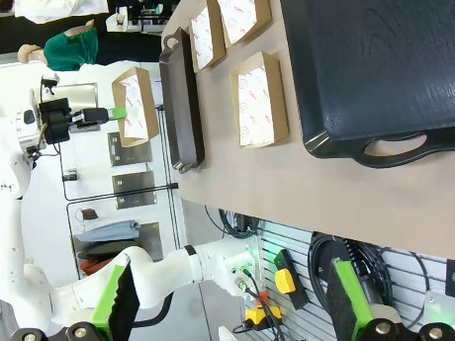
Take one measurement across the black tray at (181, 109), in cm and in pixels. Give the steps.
True size ~ 39.9 cm
Edges: (173, 33), (189, 169)
Size in the image = sqrt((189 - 173)**2 + (169 - 33)**2) = 137 px
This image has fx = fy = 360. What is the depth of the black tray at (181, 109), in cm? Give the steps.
Depth = focal length * true size / size in the image = 360 * 39.9 / 137 = 104.8 cm
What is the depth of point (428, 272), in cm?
47.4
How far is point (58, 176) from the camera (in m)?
3.756
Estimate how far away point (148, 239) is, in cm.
416.5
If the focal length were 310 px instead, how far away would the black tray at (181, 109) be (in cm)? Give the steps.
Depth = focal length * true size / size in the image = 310 * 39.9 / 137 = 90.3 cm
